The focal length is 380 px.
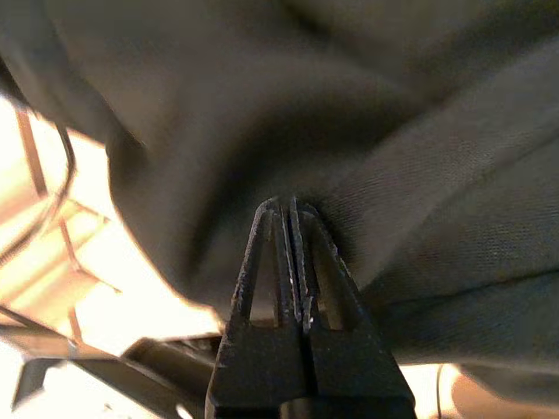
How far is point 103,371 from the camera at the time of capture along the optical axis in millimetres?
382

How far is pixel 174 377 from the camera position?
43.3cm

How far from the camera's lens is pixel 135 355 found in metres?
0.458

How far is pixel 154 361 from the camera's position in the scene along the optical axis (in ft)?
1.514

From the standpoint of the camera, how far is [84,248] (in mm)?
1721

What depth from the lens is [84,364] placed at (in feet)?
1.246

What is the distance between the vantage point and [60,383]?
37.0 centimetres

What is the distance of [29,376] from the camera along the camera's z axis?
368mm

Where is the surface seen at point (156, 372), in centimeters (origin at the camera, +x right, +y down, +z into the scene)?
(-14.7, 19.4, 43.4)

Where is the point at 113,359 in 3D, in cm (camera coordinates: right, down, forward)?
(-19.2, 17.4, 41.7)

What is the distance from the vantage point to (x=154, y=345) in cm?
48.9

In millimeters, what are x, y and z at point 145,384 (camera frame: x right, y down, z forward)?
(-143, 186, 386)
